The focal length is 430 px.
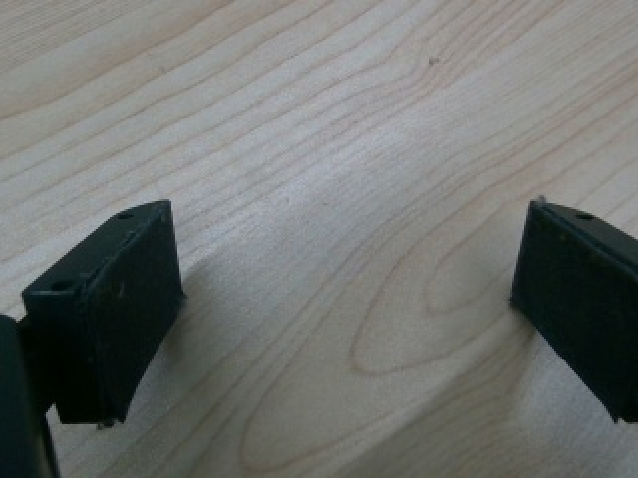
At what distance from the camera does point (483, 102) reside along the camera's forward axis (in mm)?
129

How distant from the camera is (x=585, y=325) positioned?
80 mm

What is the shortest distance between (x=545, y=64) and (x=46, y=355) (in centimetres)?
15.1

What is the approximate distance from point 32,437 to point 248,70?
0.372 feet

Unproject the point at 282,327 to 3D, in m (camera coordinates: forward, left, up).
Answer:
(0.107, 0.009, -0.022)

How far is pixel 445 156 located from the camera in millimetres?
123

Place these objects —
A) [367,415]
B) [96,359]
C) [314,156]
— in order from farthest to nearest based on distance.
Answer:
[314,156] → [367,415] → [96,359]

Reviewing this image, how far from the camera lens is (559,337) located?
0.281 feet

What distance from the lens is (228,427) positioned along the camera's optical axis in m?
0.10

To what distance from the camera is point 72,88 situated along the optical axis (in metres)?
0.13

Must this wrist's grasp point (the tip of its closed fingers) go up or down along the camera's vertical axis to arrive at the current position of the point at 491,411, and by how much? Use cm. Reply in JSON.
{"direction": "down", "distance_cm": 3.4}

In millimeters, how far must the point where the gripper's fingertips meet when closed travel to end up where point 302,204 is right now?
22

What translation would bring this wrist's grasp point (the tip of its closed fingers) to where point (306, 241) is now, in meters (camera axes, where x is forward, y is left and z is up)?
(0.002, 0.013, 0.006)

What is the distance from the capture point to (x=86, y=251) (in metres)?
0.07

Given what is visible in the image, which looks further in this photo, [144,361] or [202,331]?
[202,331]

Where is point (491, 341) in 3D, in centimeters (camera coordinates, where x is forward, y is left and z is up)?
(10.8, -4.3, -2.6)

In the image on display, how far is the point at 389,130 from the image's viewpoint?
0.413 ft

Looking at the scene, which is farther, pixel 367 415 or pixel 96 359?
pixel 367 415

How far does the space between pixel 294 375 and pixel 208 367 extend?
0.02 m

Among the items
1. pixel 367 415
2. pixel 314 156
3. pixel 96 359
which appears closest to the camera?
pixel 96 359

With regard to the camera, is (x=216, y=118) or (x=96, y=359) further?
(x=216, y=118)

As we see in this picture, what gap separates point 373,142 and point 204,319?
68 mm

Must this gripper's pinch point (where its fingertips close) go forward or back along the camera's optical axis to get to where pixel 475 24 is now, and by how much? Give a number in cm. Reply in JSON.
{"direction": "forward", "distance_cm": 2.9}

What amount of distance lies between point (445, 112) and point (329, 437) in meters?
0.10

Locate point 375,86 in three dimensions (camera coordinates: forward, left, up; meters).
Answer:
(0.131, -0.017, 0.046)

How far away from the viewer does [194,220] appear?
116mm
